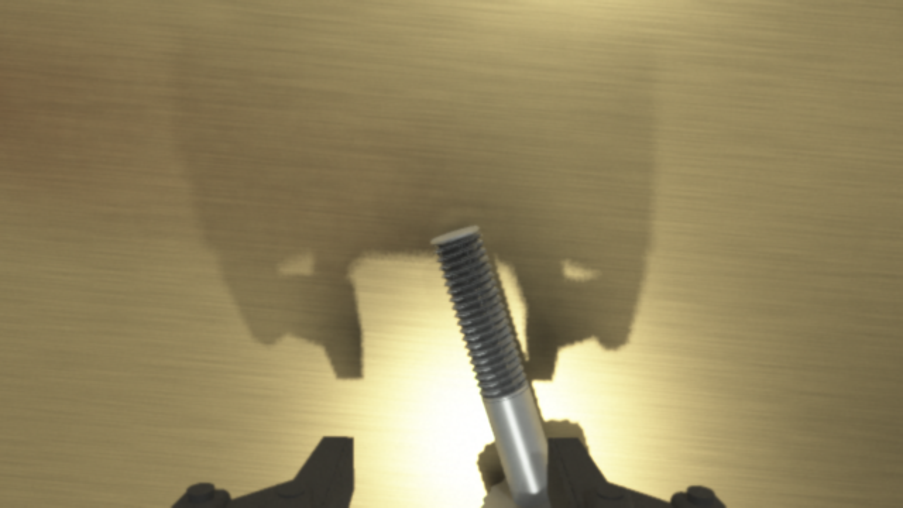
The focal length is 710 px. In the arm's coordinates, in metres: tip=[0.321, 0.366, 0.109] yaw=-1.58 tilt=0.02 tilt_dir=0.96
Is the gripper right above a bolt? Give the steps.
Bolt: pixel (495, 371)
Where the gripper would land: (452, 409)
Error right in the picture ≈ 0.010 m
Error up in the picture ≈ 0.015 m
Picture right, in the arm's axes = (cos(yaw), sin(yaw)) = (cos(-1.58), sin(-1.58)) = (-0.009, -1.000)
Picture up, in the arm's axes = (-sin(yaw), cos(yaw)) = (1.000, -0.009)
Move = error right * picture right + error up * picture up = 0.010 * (-0.009, -1.000) + 0.015 * (1.000, -0.009) = (0.015, -0.010) m
Goal = tip + move = (0.321, 0.366) + (0.015, -0.010) = (0.336, 0.356) m
Length of the move = sqrt(0.015^2 + (-0.010)^2) = 0.018 m
Lined up (within 0.02 m)? 0.018 < 0.02, so yes
